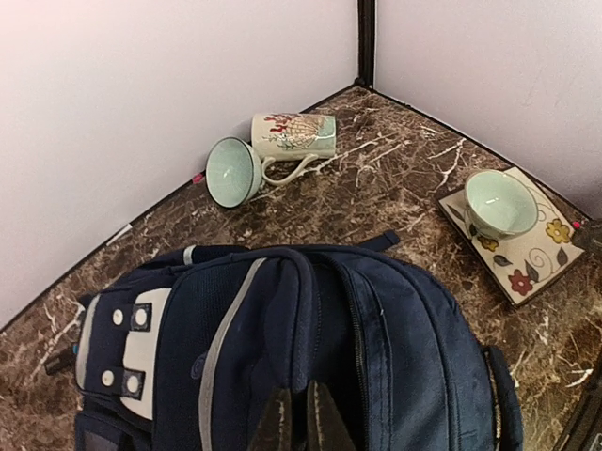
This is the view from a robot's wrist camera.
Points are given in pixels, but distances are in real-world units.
* **Euclidean distance pixel <98, 114> to pixel <534, 221>:** 0.656m
* **camera range to pixel <201, 80>:** 0.504m
* **pixel <421, 23> camera depth:** 0.554m
* **pixel <98, 114> z distance from camera:** 0.415m
* **depth to pixel <474, 248>:** 0.406m
* **pixel <69, 229> depth (from camera):** 0.476m
* **pixel <534, 221> depth estimate:** 0.356m
